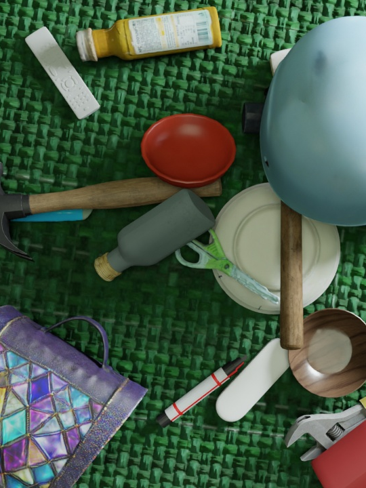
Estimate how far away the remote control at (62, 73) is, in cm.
83.6
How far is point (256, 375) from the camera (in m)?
0.84
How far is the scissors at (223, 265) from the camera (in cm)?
81.1
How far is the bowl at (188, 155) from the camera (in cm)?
81.9
